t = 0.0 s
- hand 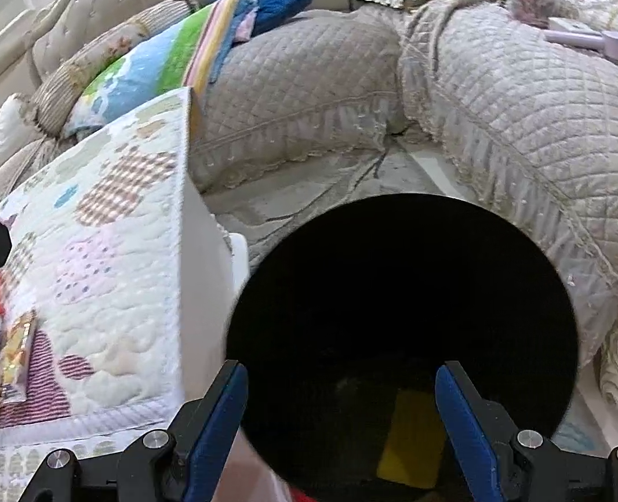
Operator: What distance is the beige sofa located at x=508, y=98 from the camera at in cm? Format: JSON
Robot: {"estimate_cm": 55.3}
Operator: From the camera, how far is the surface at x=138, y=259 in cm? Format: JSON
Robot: {"estimate_cm": 24.8}
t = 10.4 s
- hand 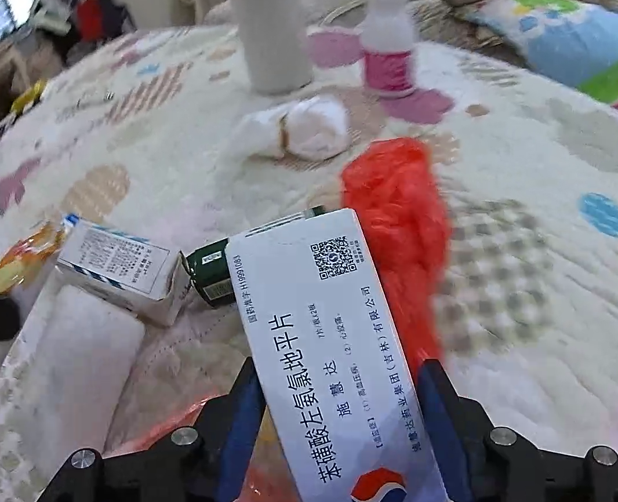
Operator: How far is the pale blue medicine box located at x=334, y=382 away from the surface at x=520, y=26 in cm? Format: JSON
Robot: {"estimate_cm": 85.6}
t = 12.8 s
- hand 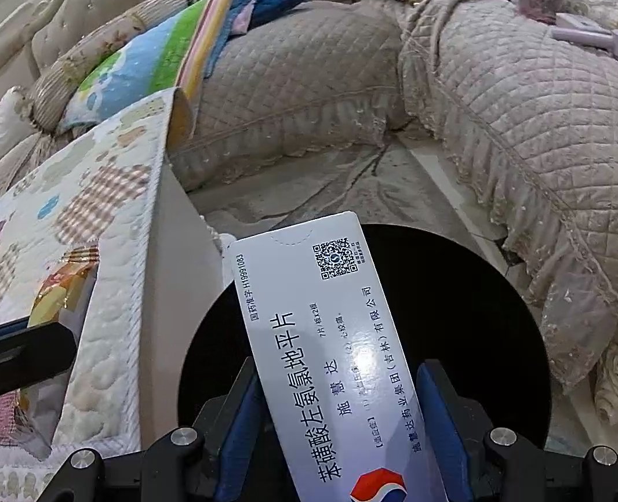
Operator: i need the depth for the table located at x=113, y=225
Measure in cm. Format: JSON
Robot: {"estimate_cm": 28.0}
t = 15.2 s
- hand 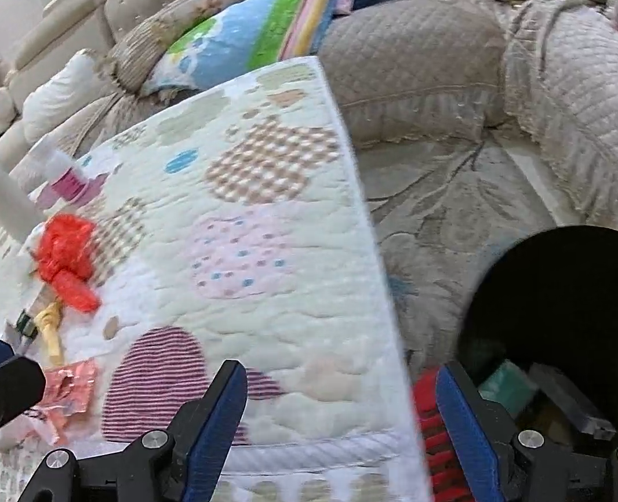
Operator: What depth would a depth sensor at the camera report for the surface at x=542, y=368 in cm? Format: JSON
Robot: {"estimate_cm": 30.3}
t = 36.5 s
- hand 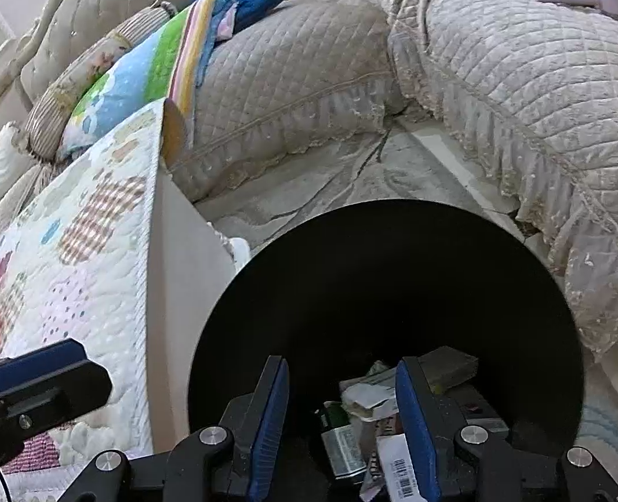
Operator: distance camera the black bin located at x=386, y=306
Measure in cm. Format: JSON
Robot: {"estimate_cm": 25.5}
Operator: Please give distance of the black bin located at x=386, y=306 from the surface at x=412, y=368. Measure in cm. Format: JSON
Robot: {"estimate_cm": 15.1}
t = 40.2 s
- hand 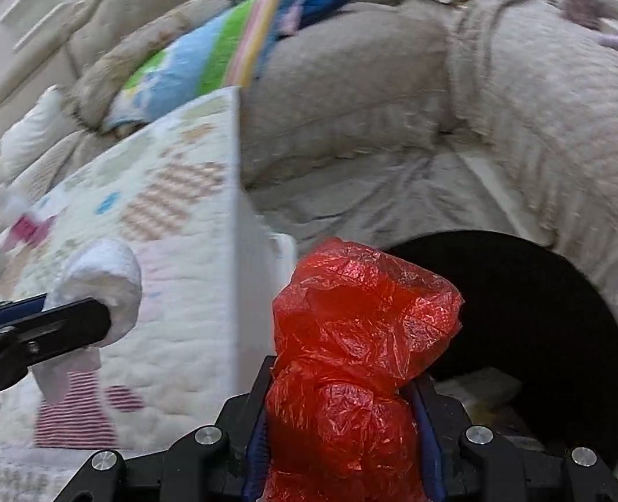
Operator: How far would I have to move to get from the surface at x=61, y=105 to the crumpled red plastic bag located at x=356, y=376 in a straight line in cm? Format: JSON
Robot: {"estimate_cm": 127.7}
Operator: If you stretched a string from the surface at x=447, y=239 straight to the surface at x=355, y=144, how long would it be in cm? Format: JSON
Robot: {"estimate_cm": 90.3}
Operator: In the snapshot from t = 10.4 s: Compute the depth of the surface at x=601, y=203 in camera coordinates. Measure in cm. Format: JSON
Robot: {"estimate_cm": 18.6}
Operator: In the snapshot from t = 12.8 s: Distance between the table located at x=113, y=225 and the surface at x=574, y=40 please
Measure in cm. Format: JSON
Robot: {"estimate_cm": 84.7}
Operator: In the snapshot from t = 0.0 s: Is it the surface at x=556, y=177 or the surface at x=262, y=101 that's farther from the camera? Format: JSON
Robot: {"estimate": "surface at x=262, y=101"}
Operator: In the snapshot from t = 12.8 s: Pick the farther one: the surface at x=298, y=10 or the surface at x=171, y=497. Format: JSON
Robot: {"estimate": "surface at x=298, y=10"}
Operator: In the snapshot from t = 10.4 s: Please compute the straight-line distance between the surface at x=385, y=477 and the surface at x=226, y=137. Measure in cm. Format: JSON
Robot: {"estimate_cm": 27.2}
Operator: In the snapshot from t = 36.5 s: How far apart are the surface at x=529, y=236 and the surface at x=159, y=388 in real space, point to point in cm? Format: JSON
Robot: {"estimate_cm": 73.5}
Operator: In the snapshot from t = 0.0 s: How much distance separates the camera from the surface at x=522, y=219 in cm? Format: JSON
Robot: {"estimate_cm": 60.9}
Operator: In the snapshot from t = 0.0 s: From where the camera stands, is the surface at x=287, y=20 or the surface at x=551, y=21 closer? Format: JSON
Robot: {"estimate": "surface at x=551, y=21"}
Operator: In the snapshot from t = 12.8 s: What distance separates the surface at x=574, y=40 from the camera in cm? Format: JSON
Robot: {"estimate_cm": 48.8}
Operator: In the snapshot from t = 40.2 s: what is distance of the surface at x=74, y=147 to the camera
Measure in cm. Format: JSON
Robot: {"estimate_cm": 137.5}
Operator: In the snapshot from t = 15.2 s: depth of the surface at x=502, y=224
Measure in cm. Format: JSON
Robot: {"estimate_cm": 78.1}
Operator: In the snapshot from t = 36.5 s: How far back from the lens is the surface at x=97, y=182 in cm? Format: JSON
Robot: {"estimate_cm": 38.1}
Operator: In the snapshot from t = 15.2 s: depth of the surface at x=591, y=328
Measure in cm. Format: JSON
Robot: {"estimate_cm": 22.5}
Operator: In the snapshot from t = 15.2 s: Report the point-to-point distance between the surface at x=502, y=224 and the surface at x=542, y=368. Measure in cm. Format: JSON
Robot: {"estimate_cm": 56.3}
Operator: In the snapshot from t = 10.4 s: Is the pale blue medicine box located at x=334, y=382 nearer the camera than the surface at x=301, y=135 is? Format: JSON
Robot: {"estimate": true}
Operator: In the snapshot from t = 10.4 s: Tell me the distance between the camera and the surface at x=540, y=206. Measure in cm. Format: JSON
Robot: {"estimate_cm": 19.1}
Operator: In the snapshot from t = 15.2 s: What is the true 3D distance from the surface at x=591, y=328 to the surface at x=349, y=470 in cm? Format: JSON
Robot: {"estimate_cm": 23.5}
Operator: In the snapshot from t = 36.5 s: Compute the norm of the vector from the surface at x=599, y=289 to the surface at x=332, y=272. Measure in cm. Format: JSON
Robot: {"estimate_cm": 42.7}
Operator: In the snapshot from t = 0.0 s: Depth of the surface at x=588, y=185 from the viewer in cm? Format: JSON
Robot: {"estimate_cm": 39.6}
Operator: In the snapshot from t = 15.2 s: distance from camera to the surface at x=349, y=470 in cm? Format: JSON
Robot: {"estimate_cm": 14.5}
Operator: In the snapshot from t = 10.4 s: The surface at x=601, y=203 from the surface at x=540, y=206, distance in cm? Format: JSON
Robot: {"estimate_cm": 5.7}
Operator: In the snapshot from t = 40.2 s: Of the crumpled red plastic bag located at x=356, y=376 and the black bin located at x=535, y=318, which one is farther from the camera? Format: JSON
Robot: {"estimate": "black bin"}
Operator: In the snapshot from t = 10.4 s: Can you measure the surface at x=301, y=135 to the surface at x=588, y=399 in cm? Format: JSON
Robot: {"estimate_cm": 22.8}
